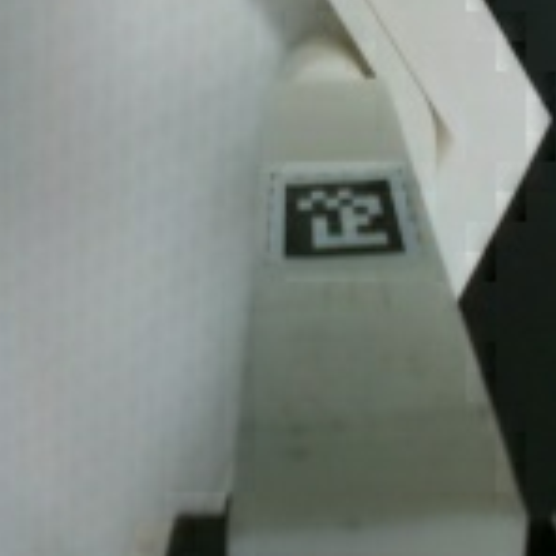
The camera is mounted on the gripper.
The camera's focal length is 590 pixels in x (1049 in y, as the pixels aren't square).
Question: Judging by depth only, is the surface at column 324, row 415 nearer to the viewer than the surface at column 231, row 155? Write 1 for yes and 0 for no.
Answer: 1

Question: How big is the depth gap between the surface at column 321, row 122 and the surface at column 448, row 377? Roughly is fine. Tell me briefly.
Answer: Something like 5 cm.

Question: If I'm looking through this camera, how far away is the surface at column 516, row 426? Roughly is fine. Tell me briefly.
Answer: Maybe 21 cm.

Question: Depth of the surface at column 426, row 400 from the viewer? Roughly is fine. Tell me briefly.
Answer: It's about 7 cm away.

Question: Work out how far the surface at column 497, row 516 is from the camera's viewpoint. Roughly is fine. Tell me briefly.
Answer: Its depth is about 6 cm.

